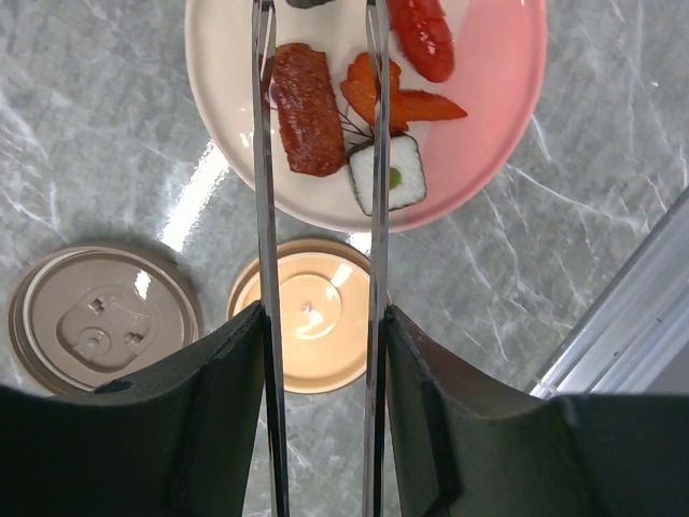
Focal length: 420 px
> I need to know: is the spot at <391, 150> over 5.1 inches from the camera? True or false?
True
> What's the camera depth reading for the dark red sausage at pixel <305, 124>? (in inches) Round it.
9
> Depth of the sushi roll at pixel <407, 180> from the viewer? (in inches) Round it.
10
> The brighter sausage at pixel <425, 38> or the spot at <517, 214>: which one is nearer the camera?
brighter sausage at pixel <425, 38>
